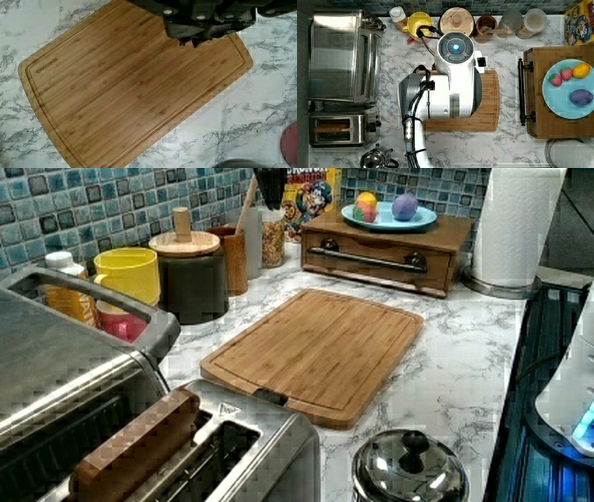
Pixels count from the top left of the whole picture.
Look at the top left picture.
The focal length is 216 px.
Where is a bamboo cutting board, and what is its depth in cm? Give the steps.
Location: (133, 91)
Endpoints: (93, 14), (172, 128)
Apparent size = √((172 - 93)² + (128 - 14)²) = 139 px
Real size ≈ 29.3 cm
Depth = focal length · real size / apparent size = 216 · 29.3 / 139 = 45.5 cm
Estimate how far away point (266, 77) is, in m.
0.445
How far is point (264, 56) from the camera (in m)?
0.454
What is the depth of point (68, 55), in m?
0.450
